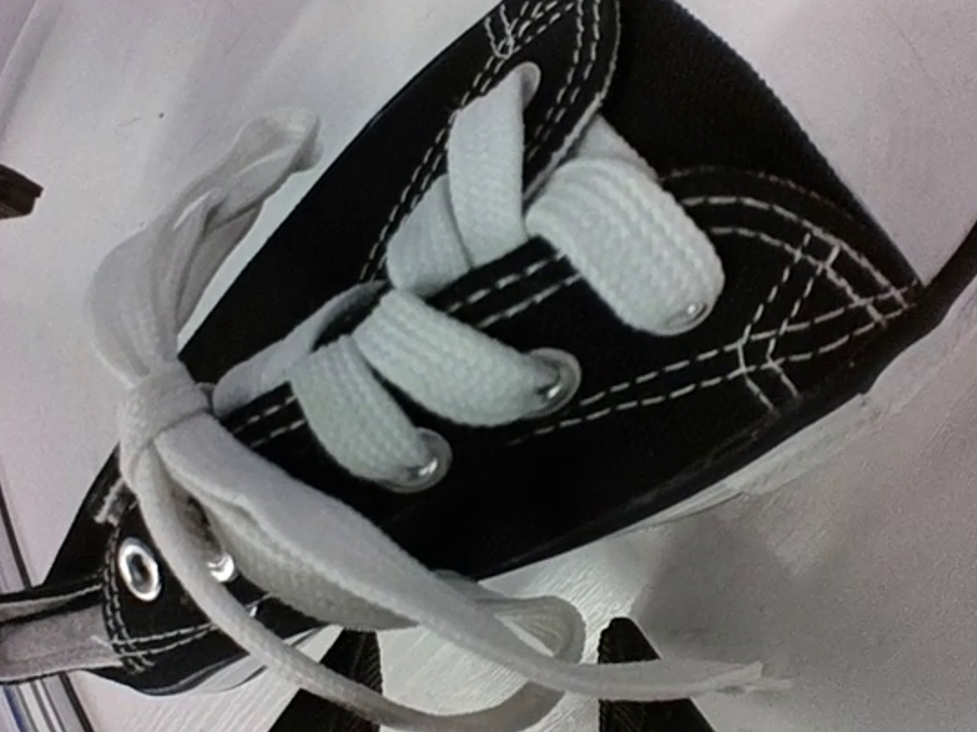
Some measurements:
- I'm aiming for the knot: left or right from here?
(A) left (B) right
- (A)
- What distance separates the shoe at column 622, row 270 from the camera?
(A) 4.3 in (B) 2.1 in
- (B)
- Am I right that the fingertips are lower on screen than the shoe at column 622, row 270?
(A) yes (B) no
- (A)
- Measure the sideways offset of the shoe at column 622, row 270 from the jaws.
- Right: 0.4 in.
